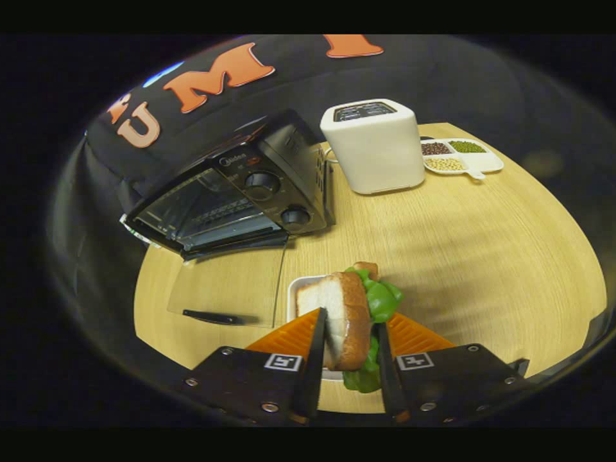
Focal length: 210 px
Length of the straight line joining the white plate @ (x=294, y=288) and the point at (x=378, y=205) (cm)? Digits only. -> 17.9
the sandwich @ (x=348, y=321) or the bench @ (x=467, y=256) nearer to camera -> sandwich
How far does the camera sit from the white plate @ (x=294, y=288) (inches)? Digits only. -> 8.4
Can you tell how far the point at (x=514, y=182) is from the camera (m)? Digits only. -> 0.202
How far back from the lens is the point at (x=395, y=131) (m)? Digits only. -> 0.216
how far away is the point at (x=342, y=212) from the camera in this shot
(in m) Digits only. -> 0.313
